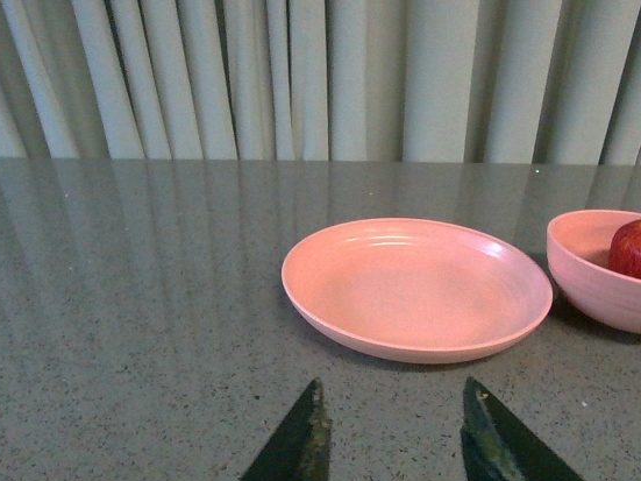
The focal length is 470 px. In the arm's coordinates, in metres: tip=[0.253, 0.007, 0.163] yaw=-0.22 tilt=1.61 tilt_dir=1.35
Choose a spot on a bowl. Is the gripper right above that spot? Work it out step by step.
Bowl: pixel (622, 297)
Spot straight below the gripper: below the image
Error right in the image ≈ 0.170 m
Error up in the image ≈ 0.172 m
Image right, in the arm's axes = (cos(yaw), sin(yaw)) = (cos(-0.22), sin(-0.22)) = (0.976, -0.218)
Image up, in the arm's axes = (-sin(yaw), cos(yaw)) = (0.218, 0.976)
Move = error right * image right + error up * image up = 0.170 * (0.976, -0.218) + 0.172 * (0.218, 0.976) = (0.203, 0.131) m
New position = tip + move = (0.253, 0.007) + (0.203, 0.131) = (0.456, 0.138) m
Length of the move = sqrt(0.203^2 + 0.131^2) = 0.242 m
Lined up (within 0.02 m)? 0.242 >= 0.02, so no
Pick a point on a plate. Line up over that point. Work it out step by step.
Plate: pixel (413, 285)
Spot straight below the gripper: below the image
Error right in the image ≈ 0.053 m
Error up in the image ≈ 0.252 m
Image right, in the arm's axes = (cos(yaw), sin(yaw)) = (cos(-0.22), sin(-0.22)) = (0.976, -0.218)
Image up, in the arm's axes = (-sin(yaw), cos(yaw)) = (0.218, 0.976)
Move = error right * image right + error up * image up = 0.053 * (0.976, -0.218) + 0.252 * (0.218, 0.976) = (0.107, 0.234) m
New position = tip + move = (0.253, 0.007) + (0.107, 0.234) = (0.360, 0.241) m
Length of the move = sqrt(0.107^2 + 0.234^2) = 0.257 m
Lined up before moving (within 0.02 m)? 0.257 >= 0.02, so no
